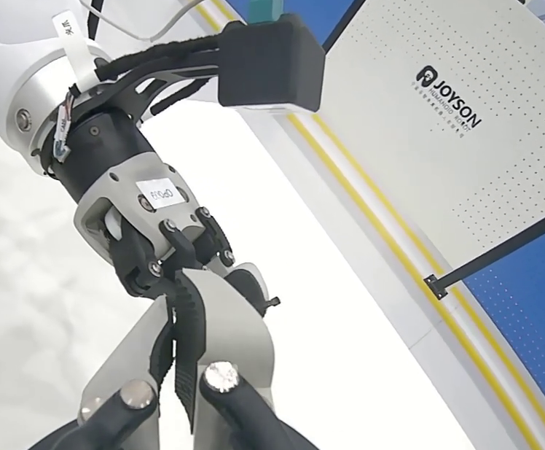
Given the spot at (455, 435) and the spot at (44, 142), the farther one from the lens is the spot at (455, 435).
The range from the camera to the spot at (304, 310) is 17.9 inches.
The camera sees the spot at (434, 49) at a depth of 72.7 inches.
Between the spot at (501, 103) and the spot at (119, 131), the object deeper in the scene is the spot at (501, 103).
The spot at (498, 242) sits 74.8 inches from the camera.
